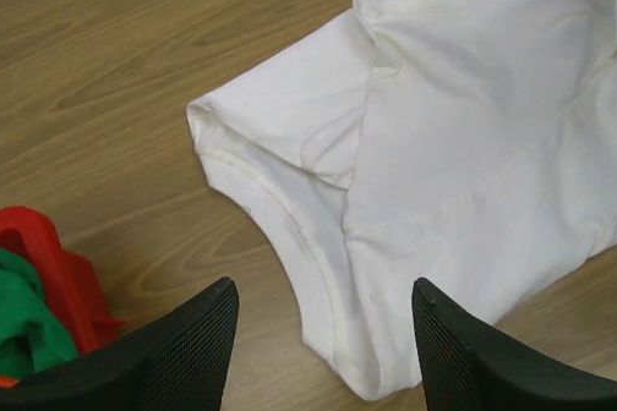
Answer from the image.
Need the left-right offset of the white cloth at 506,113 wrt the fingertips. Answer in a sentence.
The horizontal offset in the image from the tool tip to the white cloth at 506,113 is 125 mm right.
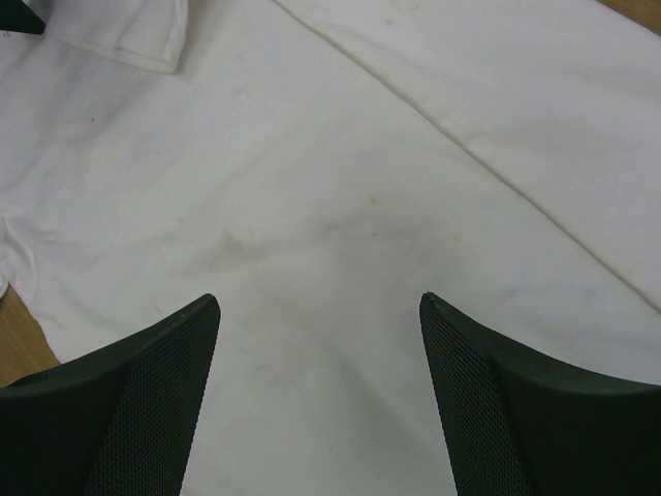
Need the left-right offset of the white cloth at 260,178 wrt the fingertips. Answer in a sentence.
The horizontal offset in the image from the tool tip to the white cloth at 260,178 is 39 mm left.
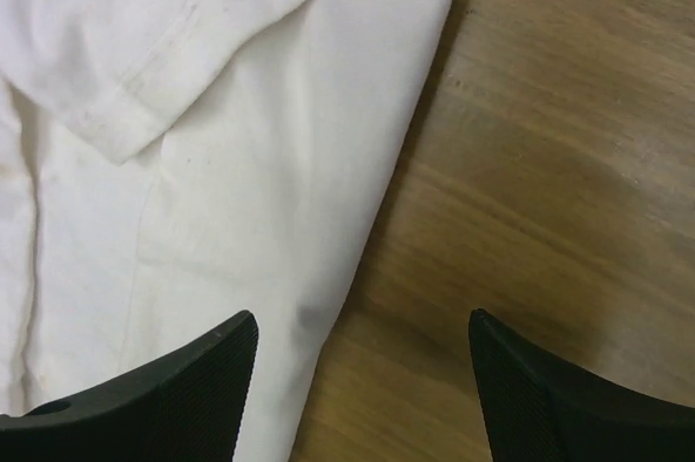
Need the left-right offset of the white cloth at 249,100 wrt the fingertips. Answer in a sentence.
The horizontal offset in the image from the tool tip to the white cloth at 249,100 is 39 mm left.
